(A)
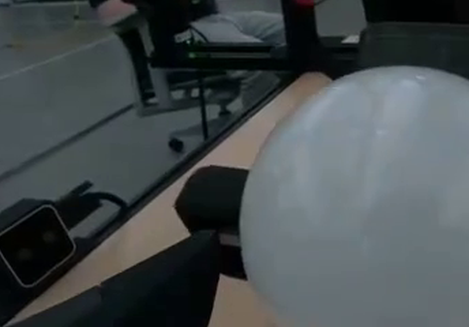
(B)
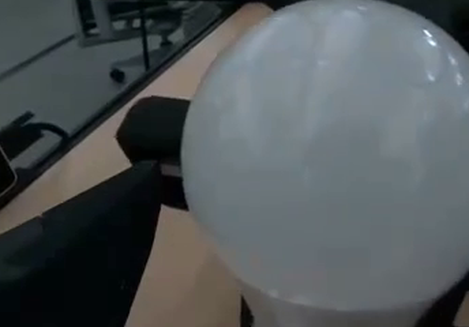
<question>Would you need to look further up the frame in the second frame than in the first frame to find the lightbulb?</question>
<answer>yes</answer>
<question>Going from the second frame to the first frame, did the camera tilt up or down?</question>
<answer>up</answer>
